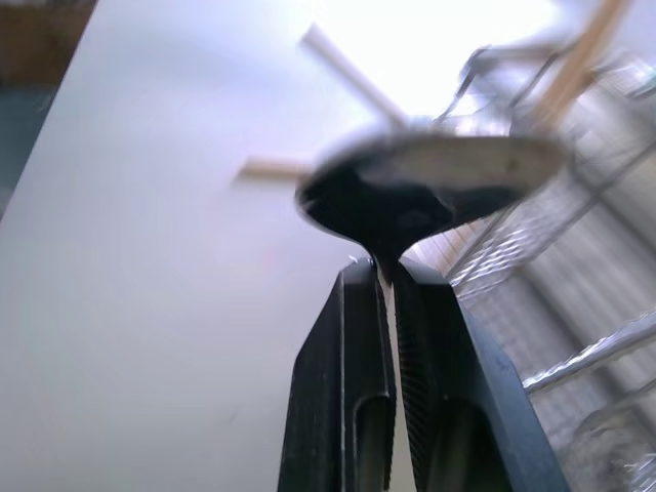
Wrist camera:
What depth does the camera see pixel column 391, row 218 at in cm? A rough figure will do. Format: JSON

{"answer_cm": 9}

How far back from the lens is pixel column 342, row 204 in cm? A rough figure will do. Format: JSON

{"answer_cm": 9}

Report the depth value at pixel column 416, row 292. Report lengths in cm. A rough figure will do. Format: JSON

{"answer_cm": 8}

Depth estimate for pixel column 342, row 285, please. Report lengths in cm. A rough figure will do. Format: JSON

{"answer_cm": 8}

